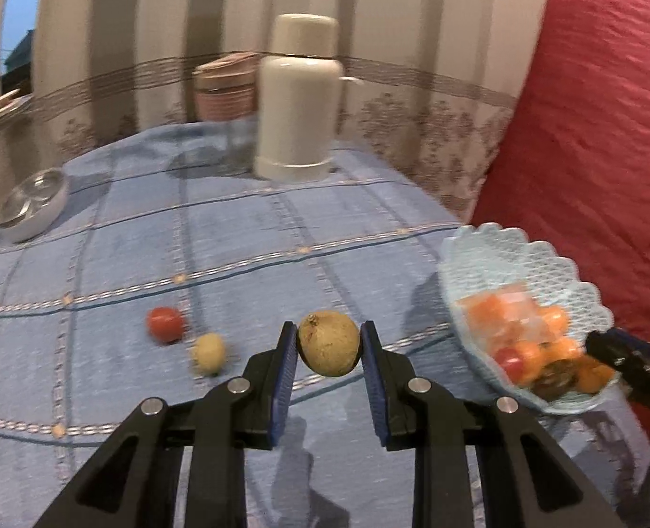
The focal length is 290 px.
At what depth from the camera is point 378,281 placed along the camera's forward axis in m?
0.274

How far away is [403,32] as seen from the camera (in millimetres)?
511

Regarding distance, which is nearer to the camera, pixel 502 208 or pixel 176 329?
pixel 176 329

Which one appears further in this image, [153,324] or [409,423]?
[153,324]

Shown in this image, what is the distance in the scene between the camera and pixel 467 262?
26.9 cm

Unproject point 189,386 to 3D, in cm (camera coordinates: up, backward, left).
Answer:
(-8.6, -17.6, 9.5)

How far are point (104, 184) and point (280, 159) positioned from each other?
0.950 ft

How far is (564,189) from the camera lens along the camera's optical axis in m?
0.708

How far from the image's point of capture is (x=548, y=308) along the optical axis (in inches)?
8.95

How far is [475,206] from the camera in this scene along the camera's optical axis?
41.26 inches

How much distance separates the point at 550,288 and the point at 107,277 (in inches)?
18.62

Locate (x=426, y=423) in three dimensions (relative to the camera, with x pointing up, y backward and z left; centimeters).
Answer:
(-4.1, -6.3, -2.6)

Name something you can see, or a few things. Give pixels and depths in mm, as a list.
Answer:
- table (118, 393): 157 mm
- container (225, 87): 308 mm

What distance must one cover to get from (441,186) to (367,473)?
0.862 metres

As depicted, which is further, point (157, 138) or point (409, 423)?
point (157, 138)

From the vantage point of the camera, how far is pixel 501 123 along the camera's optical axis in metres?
0.822

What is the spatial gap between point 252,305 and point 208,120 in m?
0.269

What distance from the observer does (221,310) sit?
22.8 cm
